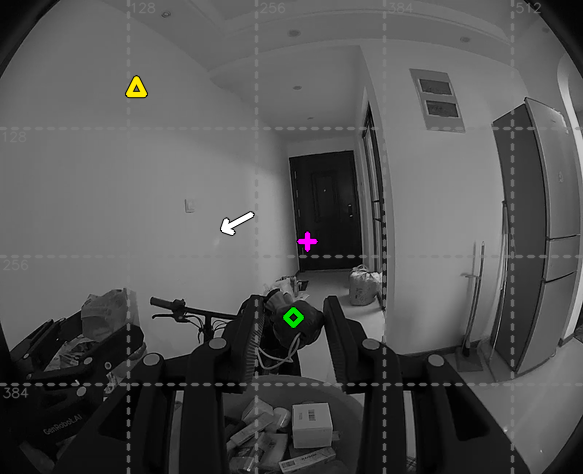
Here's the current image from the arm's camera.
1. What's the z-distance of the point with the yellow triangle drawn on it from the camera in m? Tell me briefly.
Around 0.76 metres.
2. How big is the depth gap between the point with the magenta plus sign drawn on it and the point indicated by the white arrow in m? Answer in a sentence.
Depth difference is 2.39 metres.
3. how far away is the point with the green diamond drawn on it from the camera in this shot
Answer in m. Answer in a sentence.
It's about 0.11 metres away.
